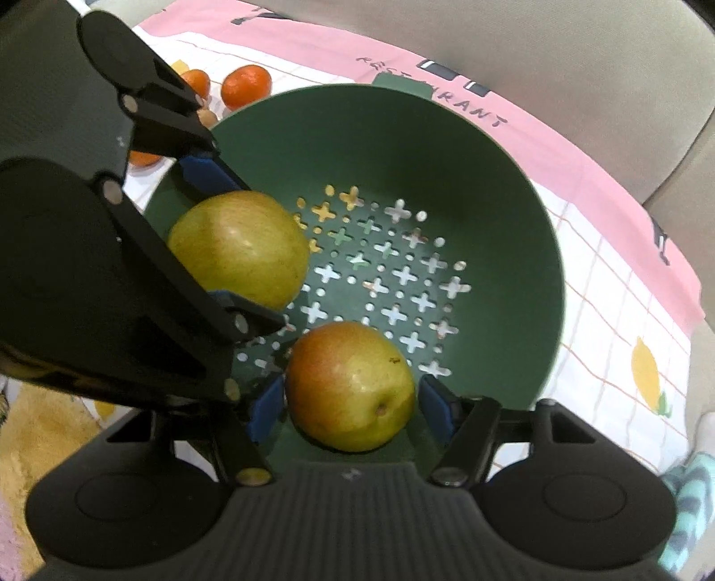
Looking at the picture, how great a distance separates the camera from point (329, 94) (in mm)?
155

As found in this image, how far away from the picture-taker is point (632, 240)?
9.52 inches

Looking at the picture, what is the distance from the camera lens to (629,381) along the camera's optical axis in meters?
0.200

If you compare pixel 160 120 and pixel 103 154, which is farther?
pixel 160 120

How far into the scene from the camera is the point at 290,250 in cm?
15.1

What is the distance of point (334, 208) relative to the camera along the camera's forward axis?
0.720 ft

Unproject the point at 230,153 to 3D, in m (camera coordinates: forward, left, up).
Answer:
(0.159, 0.066, 0.079)

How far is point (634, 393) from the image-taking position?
19.4 cm

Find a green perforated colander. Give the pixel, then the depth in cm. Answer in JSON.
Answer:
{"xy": [505, 179], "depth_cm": 15.2}

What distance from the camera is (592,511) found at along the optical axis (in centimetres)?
3.9

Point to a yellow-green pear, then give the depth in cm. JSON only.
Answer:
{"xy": [239, 248], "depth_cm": 13.5}

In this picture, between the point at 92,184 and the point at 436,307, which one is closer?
the point at 92,184

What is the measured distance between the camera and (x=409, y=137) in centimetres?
17.4

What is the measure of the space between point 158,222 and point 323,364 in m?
0.103

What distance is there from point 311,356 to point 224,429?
55mm

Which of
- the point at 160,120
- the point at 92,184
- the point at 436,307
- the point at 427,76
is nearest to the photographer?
the point at 92,184

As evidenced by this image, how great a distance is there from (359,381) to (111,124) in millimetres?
120

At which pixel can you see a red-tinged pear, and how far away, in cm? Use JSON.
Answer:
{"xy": [351, 387], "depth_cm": 11.7}

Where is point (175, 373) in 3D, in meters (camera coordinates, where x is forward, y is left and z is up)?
(0.075, 0.045, -0.018)

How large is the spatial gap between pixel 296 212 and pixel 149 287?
150mm

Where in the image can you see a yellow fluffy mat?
(40, 443)
